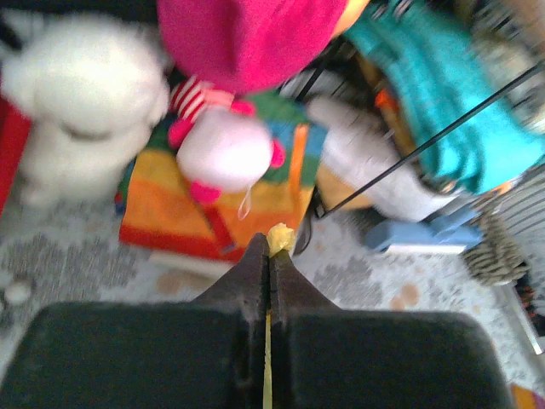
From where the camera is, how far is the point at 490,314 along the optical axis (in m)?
0.63

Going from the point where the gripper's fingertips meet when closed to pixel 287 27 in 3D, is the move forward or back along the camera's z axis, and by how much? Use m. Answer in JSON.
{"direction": "forward", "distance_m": 0.138}

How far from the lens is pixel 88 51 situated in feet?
0.92

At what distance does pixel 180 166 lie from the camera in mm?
429

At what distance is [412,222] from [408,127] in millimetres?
224

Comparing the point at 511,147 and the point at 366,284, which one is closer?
the point at 511,147

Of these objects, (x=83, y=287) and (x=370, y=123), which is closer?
(x=83, y=287)

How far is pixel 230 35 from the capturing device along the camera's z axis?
28.2 cm

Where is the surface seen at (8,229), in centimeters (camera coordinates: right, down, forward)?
(-30.6, 2.2, 37.7)

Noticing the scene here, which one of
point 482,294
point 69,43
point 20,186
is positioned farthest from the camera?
point 482,294

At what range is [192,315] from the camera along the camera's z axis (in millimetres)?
34

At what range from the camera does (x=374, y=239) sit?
1.831ft

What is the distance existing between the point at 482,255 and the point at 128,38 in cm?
68.7

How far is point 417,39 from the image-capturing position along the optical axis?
1.269 ft

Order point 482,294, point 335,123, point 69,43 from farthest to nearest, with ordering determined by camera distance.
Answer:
point 482,294 > point 335,123 > point 69,43

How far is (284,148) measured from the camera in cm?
50.8

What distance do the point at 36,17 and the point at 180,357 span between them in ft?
1.41

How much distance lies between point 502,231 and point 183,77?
0.65 metres

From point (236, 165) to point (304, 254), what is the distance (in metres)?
0.19

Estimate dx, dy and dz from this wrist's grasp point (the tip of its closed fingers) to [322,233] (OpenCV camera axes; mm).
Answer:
(85, 24, 401)

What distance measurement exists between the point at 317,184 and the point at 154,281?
296 mm

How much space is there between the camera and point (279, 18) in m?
0.28

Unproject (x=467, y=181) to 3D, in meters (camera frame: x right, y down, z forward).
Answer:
(0.233, -0.035, 0.389)

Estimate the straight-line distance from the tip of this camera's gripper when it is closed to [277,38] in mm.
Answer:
223

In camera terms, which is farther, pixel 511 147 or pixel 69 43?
pixel 511 147

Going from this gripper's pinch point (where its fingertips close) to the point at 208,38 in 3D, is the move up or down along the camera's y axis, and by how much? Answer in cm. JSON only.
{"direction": "up", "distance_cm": 17.1}

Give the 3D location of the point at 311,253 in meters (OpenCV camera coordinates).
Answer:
(0.062, 0.069, 0.527)
